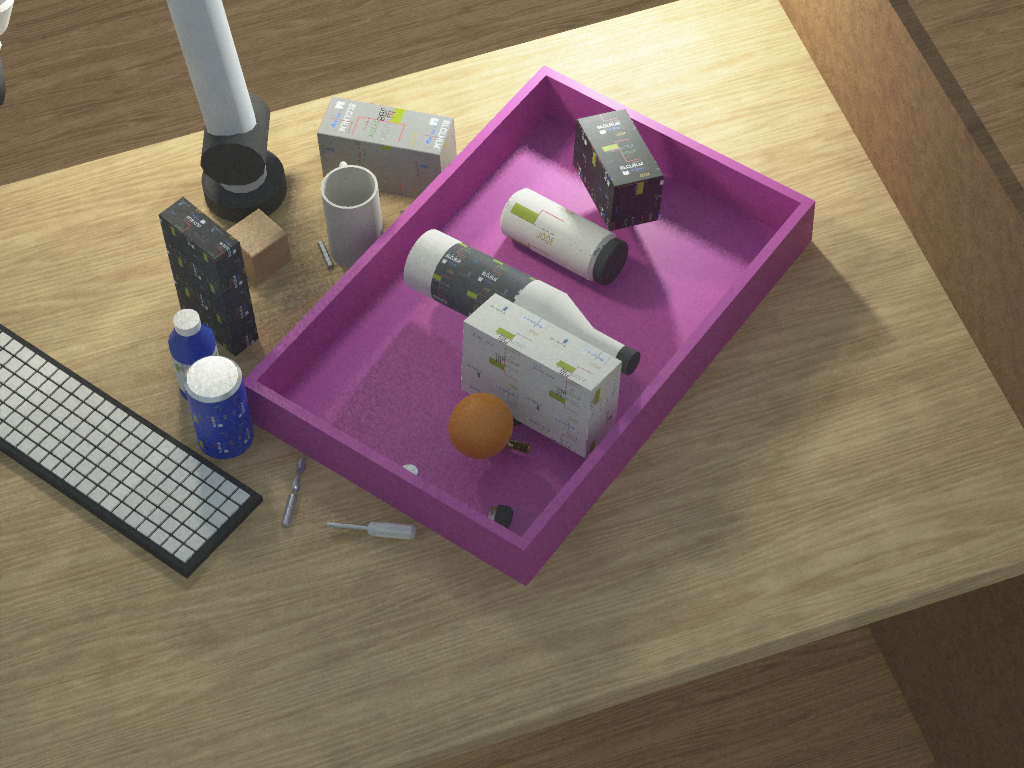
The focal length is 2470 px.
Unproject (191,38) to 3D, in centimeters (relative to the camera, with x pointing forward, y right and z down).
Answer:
(283.3, -36.8, -39.7)

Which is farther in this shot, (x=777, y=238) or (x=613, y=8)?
(x=613, y=8)

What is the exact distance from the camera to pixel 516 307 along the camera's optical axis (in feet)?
9.24

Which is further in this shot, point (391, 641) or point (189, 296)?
point (189, 296)

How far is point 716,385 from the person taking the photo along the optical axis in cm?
289.5

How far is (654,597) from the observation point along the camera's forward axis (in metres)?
2.73

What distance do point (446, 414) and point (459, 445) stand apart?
0.11 metres

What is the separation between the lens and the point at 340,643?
8.884 feet

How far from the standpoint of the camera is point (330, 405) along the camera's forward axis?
2.90 meters

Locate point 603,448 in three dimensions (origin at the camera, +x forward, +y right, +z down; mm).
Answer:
(2757, 102, 72)

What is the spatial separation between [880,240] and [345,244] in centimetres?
65.2

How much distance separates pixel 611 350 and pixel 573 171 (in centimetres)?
36.5

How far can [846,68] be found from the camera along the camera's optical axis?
10.096 ft

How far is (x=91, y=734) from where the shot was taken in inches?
104.43

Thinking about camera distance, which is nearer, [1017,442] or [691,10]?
[1017,442]

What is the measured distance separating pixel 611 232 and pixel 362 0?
1.68 m

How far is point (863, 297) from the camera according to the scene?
2.96 metres
